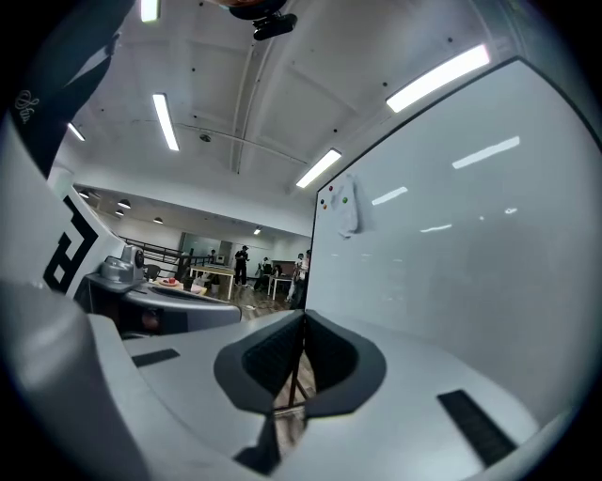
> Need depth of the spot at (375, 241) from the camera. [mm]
The depth is 468 mm.
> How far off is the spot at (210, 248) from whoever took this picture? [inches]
About 177.7 in.
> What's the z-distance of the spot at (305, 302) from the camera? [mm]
Approximately 855 mm.
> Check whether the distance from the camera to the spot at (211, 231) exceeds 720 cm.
nope
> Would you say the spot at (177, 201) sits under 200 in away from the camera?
yep
